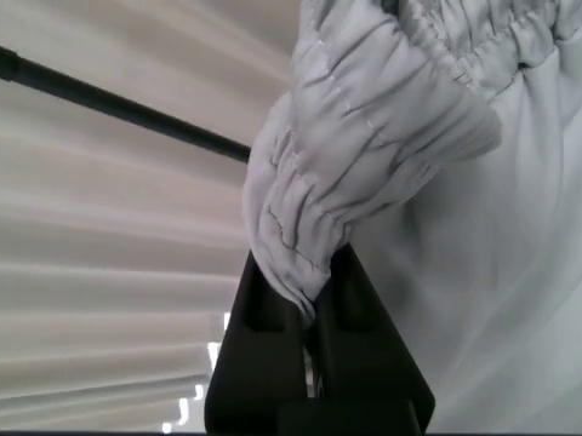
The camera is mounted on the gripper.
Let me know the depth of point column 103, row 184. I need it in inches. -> 40.7 in
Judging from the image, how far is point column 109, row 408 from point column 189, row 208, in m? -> 0.901 m
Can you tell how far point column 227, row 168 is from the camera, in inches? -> 48.5 in
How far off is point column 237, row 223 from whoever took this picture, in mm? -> 1320 mm
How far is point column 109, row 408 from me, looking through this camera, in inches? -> 58.4 in
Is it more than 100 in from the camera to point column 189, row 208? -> no
